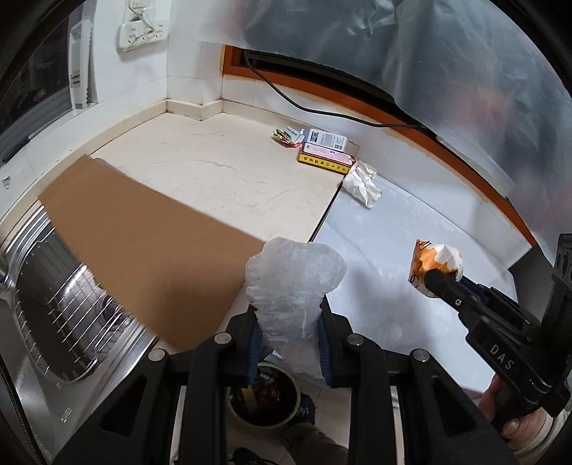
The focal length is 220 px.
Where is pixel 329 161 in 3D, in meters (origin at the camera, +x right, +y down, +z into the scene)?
(0.088, -0.160, 0.412)

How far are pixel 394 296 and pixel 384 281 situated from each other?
27 millimetres

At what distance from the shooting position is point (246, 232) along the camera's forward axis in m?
0.296

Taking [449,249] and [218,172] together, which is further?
[218,172]

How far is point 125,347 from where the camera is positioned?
17.1 cm

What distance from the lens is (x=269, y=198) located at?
1.130 ft

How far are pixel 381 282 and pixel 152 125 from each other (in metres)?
0.635

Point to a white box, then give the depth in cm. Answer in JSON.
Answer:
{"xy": [327, 138], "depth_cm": 43.8}

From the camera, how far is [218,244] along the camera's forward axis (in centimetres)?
26.3

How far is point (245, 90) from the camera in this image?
0.464m

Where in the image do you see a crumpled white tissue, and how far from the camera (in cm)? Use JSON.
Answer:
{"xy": [363, 182], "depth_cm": 37.7}

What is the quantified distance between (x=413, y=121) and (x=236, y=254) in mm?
440

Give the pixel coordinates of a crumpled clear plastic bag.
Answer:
(293, 286)

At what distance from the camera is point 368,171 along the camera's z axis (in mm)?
379

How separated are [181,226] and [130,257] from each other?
8.0cm

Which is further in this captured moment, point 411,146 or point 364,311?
point 411,146

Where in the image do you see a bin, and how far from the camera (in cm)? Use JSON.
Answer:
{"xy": [265, 397], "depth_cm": 68.1}

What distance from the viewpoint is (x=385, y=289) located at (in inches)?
11.33

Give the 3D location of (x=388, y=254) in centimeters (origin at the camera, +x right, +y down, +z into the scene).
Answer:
(16.8, 2.0, 32.8)

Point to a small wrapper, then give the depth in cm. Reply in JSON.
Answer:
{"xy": [286, 135], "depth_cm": 46.4}

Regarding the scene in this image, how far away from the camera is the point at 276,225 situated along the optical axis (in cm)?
31.3

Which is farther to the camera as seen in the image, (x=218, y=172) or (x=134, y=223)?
(x=218, y=172)

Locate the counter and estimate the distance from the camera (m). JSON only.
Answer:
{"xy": [215, 179], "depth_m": 0.350}
